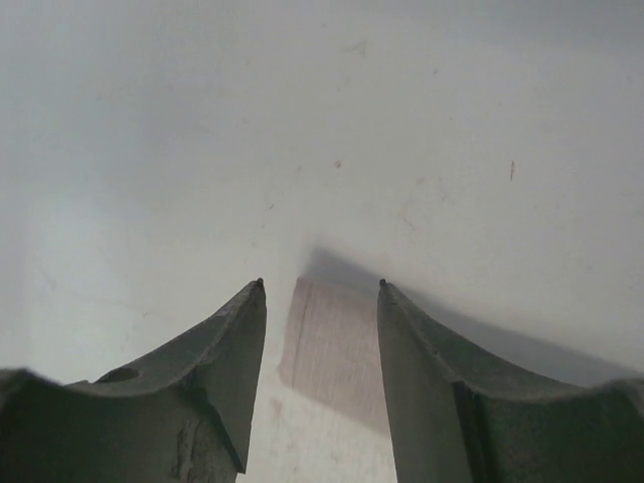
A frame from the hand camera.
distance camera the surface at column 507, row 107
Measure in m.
Roughly 0.239 meters.

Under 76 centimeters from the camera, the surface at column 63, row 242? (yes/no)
Yes.

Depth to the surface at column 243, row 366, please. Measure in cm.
Roughly 10.7 centimeters.

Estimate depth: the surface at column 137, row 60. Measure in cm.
Roughly 33.1 centimeters.

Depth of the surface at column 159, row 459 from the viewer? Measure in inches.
Roughly 2.3 inches.

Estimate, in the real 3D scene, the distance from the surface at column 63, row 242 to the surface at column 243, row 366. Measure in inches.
Roughly 14.2 inches.

